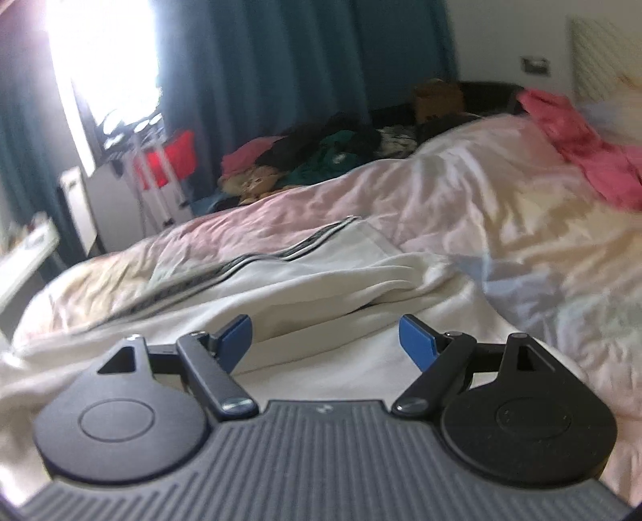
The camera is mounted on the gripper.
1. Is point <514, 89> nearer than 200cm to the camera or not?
yes
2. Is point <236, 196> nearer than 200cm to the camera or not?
yes
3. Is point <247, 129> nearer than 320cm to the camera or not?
yes
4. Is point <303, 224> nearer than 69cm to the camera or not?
yes
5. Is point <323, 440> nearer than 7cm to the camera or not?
yes
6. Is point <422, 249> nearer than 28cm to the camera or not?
no
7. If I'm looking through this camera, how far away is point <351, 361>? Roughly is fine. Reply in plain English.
Along the camera's viewing axis, point <351, 361> is 26cm out.
